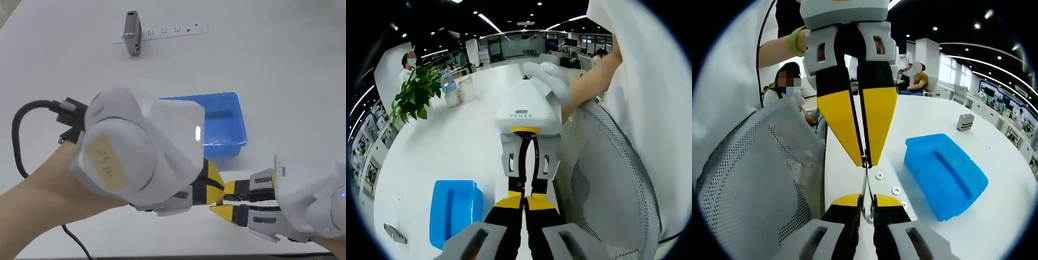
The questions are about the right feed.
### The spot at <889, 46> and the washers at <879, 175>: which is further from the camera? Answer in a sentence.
Comparing the spot at <889, 46> with the washers at <879, 175>, the object at greater depth is the washers at <879, 175>.

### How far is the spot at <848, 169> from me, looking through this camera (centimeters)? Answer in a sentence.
The distance from the camera to the spot at <848, 169> is 22 centimeters.

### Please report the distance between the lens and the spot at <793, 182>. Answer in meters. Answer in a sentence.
The spot at <793, 182> is at a depth of 0.16 meters.

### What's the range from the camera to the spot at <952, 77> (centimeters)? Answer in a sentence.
Measured from the camera, the spot at <952, 77> is 364 centimeters away.

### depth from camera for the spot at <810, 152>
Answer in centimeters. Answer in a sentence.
The spot at <810, 152> is at a depth of 23 centimeters.

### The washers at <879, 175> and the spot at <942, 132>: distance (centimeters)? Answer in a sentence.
The 3D distance between the washers at <879, 175> and the spot at <942, 132> comes to 30 centimeters.

